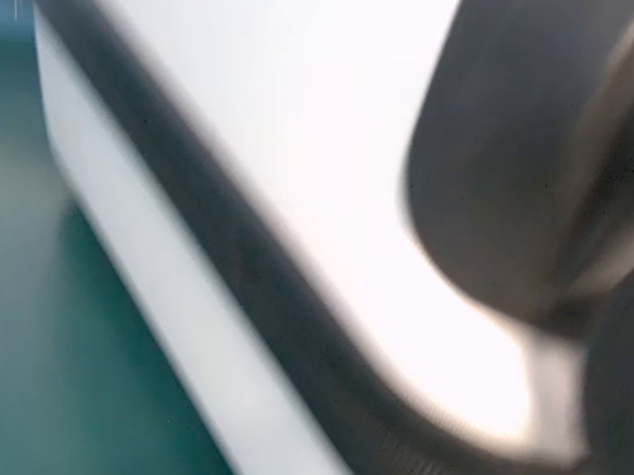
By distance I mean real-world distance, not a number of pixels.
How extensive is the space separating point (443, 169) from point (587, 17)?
31 millimetres

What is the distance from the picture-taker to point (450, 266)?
0.104 meters

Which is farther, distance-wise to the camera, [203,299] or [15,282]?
[15,282]

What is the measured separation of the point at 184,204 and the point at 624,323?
0.139 metres

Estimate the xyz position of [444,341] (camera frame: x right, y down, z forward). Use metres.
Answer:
(0.025, 0.019, 0.109)

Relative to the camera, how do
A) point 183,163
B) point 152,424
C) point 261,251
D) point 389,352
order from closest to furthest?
point 389,352 < point 261,251 < point 183,163 < point 152,424

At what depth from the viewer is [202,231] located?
179 millimetres

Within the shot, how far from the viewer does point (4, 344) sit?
263 mm

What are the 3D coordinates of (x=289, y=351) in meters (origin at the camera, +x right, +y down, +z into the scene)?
(-0.006, 0.027, 0.146)

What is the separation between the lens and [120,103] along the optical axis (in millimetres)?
219

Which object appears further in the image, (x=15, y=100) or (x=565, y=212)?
(x=15, y=100)

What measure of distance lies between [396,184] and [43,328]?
21.3 centimetres

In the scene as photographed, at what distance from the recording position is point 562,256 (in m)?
0.089

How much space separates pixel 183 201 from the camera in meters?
0.188

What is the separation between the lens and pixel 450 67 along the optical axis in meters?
0.096

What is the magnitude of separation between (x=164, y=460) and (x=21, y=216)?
0.160 meters

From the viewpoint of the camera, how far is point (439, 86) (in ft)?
0.321

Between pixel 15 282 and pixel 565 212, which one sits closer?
pixel 565 212

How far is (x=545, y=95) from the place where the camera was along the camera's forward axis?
0.082 m

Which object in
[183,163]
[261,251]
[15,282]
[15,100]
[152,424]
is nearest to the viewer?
[261,251]

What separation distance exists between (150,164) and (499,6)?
0.141 m

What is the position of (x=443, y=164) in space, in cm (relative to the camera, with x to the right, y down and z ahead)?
(2.2, -1.1, 9.9)
